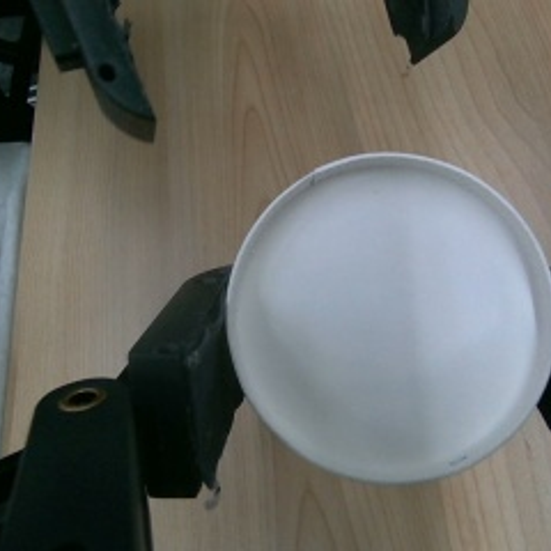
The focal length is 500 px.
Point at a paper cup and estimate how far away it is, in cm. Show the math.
Pixel: (393, 304)
Edges: (392, 154), (392, 480)
Size in pixels = 480 - 154 = 326 px
True size ≈ 5.4 cm
Distance from the camera = focal length * true size / size in pixels = 500 * 5.4 / 326 = 8.3 cm
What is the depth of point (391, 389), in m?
0.082
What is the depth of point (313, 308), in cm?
8.5
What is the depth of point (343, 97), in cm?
24.6
